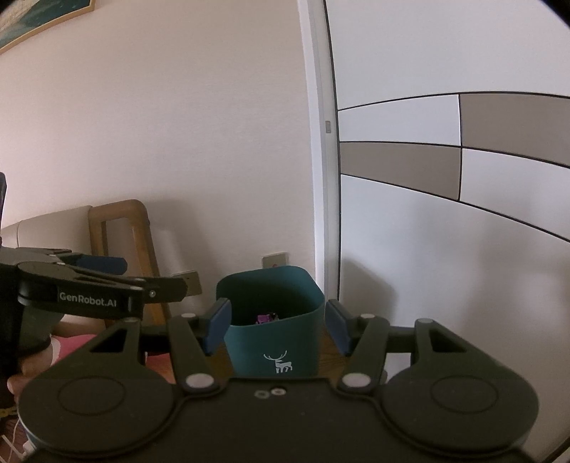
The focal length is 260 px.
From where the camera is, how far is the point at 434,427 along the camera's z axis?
0.036 metres

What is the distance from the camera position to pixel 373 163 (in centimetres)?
60.7

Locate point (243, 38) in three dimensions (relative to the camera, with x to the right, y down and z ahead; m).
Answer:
(-0.131, -0.677, 0.677)

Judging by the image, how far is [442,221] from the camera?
427 millimetres

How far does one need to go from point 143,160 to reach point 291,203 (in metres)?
0.522

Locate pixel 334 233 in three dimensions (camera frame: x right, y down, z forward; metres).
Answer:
(0.177, -0.021, 0.882)

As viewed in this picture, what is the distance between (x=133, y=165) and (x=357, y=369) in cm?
83.1

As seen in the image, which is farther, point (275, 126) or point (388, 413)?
point (275, 126)

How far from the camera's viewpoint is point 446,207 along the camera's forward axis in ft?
1.338

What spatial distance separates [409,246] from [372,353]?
53.4 centimetres

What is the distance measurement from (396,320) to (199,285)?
2.128ft

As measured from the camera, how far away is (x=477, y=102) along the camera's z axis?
27.3 cm

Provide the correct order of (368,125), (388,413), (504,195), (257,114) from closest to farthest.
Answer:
1. (388,413)
2. (504,195)
3. (368,125)
4. (257,114)

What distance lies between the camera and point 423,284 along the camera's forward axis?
19.62 inches

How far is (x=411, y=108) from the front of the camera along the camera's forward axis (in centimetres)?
42.9

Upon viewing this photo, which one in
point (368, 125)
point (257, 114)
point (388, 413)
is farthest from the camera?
point (257, 114)

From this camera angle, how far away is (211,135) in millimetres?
756

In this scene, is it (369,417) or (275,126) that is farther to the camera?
(275,126)

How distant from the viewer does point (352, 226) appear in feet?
2.493

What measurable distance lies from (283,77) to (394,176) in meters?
0.534

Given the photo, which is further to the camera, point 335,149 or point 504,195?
point 335,149

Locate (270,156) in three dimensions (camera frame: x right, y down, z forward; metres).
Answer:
(-0.041, -0.279, 0.841)

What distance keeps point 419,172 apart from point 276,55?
64.4 centimetres
